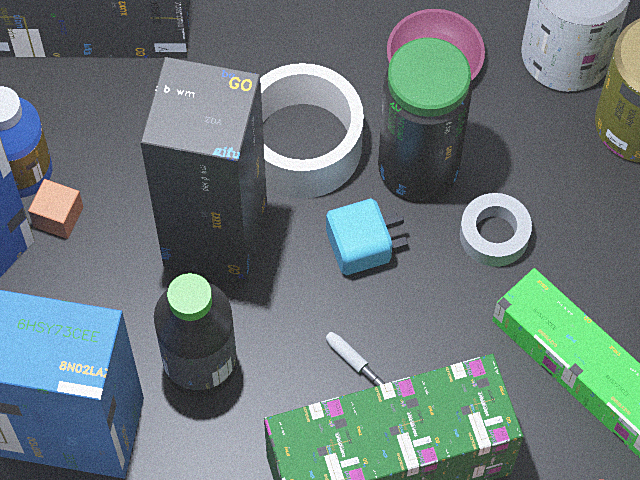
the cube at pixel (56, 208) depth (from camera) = 1.4m.
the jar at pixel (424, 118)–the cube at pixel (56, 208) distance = 0.3m.
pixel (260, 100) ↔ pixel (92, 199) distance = 0.2m.
